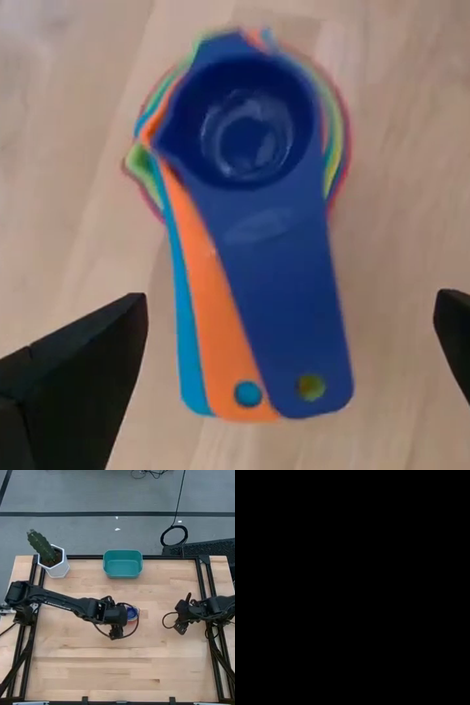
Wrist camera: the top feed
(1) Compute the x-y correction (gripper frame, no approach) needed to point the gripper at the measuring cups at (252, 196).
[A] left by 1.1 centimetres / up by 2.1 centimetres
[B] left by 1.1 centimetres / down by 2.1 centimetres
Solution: A
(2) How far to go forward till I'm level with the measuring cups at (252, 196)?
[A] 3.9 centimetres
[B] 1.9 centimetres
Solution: A
